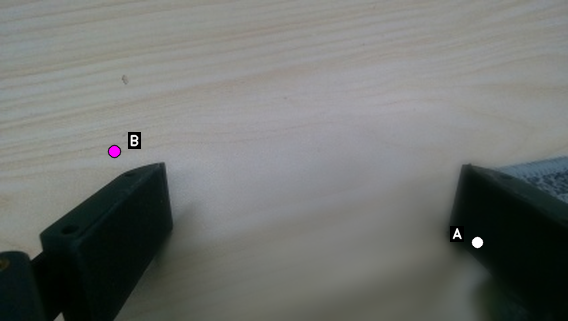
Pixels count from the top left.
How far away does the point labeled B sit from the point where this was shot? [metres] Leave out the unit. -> 0.112
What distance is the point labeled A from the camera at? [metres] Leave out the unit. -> 0.077
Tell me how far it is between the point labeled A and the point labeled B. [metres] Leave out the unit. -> 0.125
